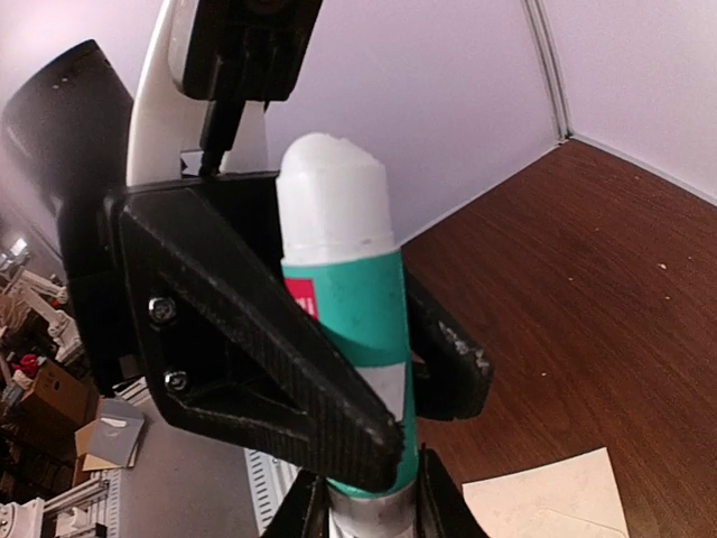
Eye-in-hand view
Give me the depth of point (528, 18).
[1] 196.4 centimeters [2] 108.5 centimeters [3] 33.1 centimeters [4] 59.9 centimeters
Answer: 4
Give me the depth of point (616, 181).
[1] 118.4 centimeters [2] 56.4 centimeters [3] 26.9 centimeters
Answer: 2
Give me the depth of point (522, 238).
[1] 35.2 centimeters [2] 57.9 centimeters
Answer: 2
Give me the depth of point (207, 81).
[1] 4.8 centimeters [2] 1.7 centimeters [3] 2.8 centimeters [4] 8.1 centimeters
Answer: 4
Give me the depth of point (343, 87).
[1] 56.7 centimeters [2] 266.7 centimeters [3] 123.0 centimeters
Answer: 1
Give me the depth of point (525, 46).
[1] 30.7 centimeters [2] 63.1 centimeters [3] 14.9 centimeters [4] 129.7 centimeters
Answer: 2
